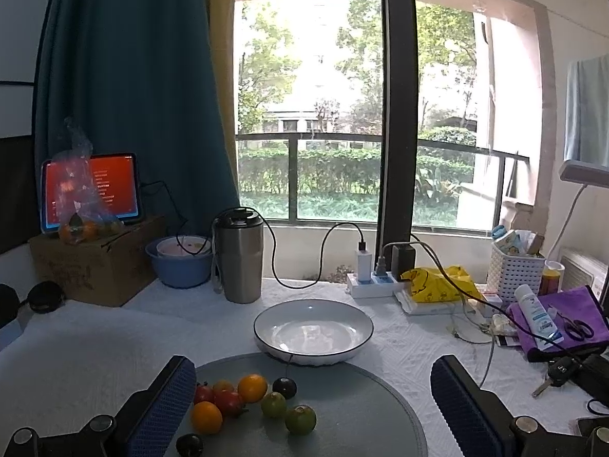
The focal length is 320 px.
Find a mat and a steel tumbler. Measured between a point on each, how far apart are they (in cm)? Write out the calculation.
Mat: pixel (359, 437), depth ~ 29.6 cm
Steel tumbler: pixel (241, 257), depth ~ 55.5 cm
Difference across the image ~ 26.5 cm
Depth difference = 55.5 - 29.6 = 25.9 cm
Distance = sqrt(difference across the image**2 + depth difference**2) = sqrt(26.5**2 + 25.9**2) = 37.1 cm
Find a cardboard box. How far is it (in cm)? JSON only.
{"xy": [97, 257], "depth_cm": 48.3}
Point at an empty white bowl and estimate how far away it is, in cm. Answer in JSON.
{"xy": [313, 331], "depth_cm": 49.4}
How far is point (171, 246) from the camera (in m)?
0.65
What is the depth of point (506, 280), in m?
0.51
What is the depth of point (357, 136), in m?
1.96
